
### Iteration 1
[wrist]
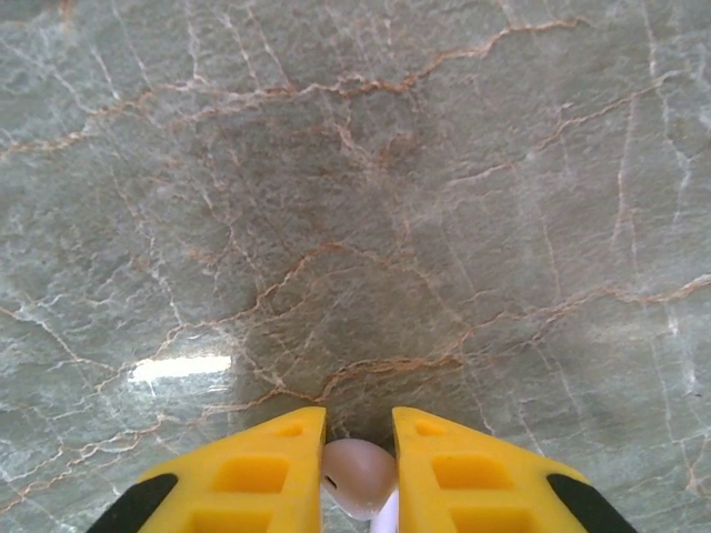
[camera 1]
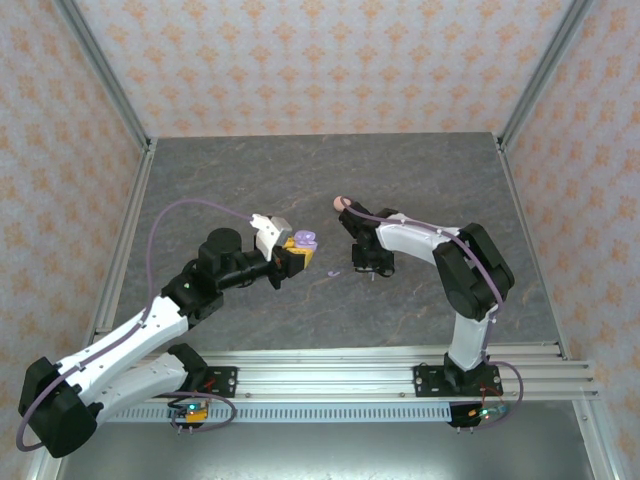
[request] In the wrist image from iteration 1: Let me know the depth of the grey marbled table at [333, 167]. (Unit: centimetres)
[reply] approx. 7.6 centimetres

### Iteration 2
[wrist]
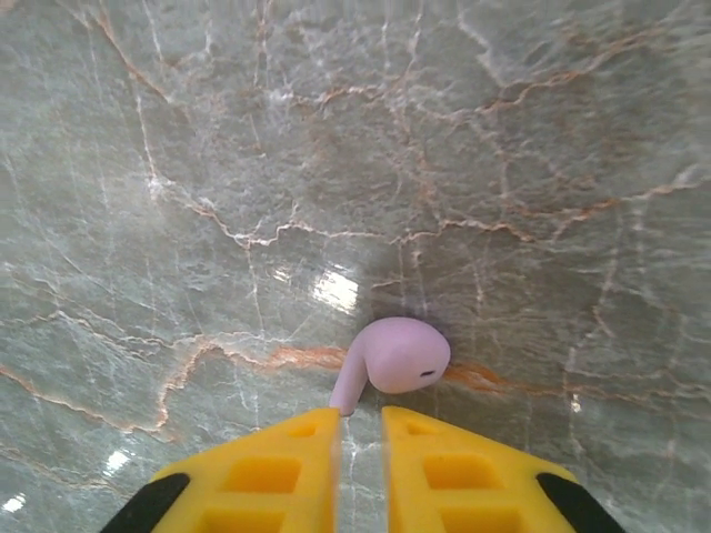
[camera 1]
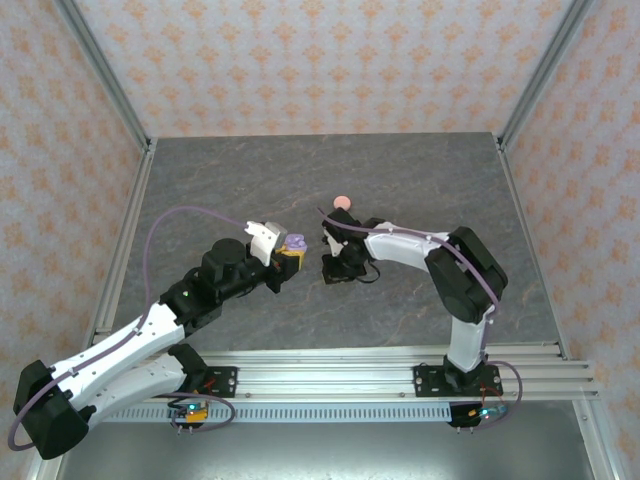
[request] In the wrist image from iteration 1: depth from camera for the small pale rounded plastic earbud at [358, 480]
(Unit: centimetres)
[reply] approx. 8.6 centimetres
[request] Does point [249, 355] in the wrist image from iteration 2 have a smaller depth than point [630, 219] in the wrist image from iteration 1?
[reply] nope
